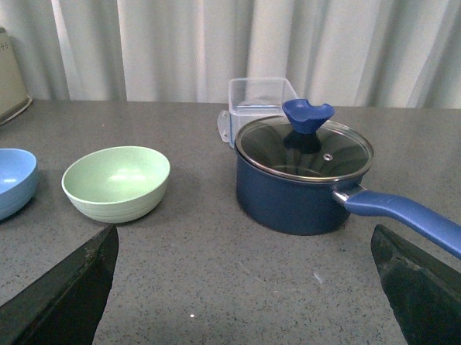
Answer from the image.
### How far forward of the tool tip is the green bowl at (115, 184), along the tool axis?
approx. 298 mm

### The green bowl at (115, 184) on the left side of the tool? (Y/N)
Y

